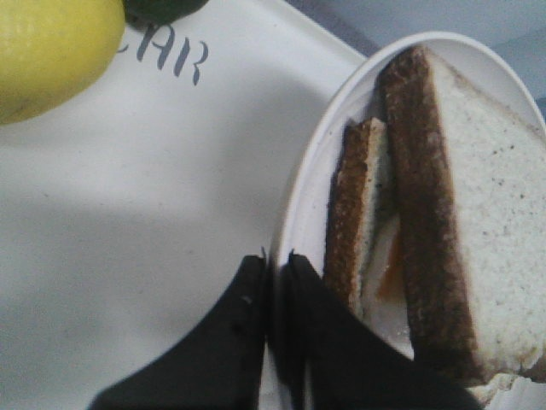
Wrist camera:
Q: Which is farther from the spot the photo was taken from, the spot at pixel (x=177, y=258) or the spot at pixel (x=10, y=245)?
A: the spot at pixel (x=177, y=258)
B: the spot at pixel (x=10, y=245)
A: A
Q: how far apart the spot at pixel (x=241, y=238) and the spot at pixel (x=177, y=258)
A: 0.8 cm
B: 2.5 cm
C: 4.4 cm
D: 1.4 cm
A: C
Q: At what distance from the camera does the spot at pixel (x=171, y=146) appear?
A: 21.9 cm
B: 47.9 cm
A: A
